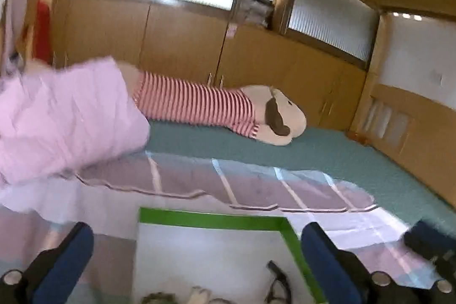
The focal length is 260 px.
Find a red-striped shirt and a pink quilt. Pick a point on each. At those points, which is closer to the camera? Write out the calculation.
Red-striped shirt: pixel (164, 98), depth ~ 99.7 cm
Pink quilt: pixel (27, 127), depth ~ 49.6 cm
Compare the depths: 49.6 < 99.7
Answer: pink quilt
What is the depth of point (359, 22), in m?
1.297
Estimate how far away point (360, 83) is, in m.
1.447
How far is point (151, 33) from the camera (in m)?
1.090
